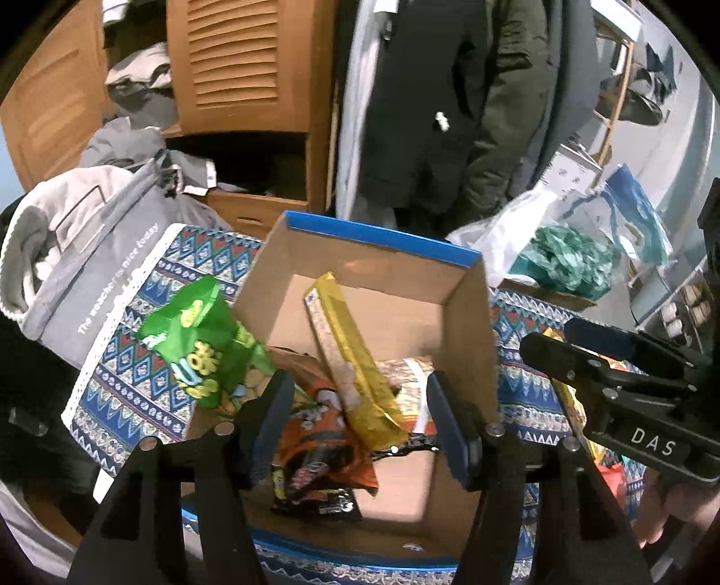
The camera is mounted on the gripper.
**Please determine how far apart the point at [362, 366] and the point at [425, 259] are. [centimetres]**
14.3

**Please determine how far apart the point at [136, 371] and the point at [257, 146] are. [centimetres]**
72.9

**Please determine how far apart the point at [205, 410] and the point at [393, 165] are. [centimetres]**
48.9

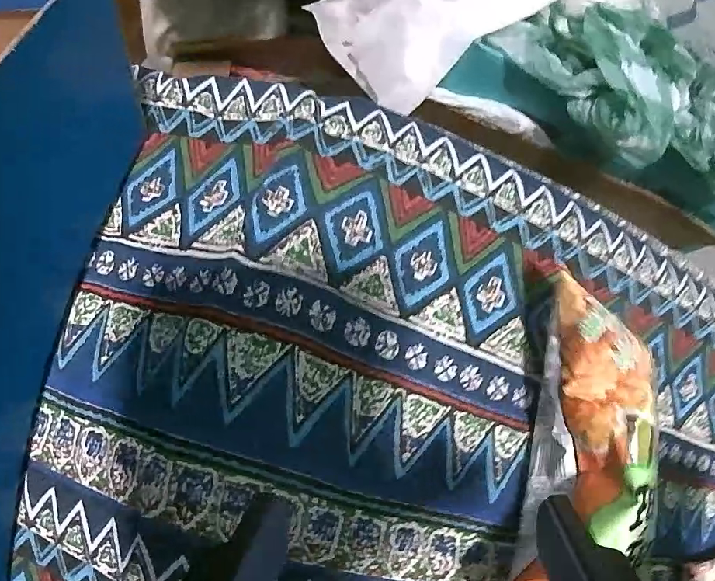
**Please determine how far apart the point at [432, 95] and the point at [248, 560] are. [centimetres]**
32.4

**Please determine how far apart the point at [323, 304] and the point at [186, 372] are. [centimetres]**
6.0

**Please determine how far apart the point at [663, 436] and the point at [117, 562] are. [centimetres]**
28.2

